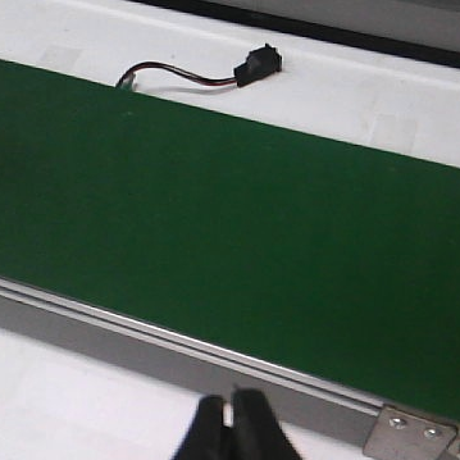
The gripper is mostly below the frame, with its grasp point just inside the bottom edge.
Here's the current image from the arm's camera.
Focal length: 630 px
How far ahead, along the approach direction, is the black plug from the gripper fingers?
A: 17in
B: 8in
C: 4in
A
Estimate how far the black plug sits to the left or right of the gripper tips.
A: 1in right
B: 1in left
A
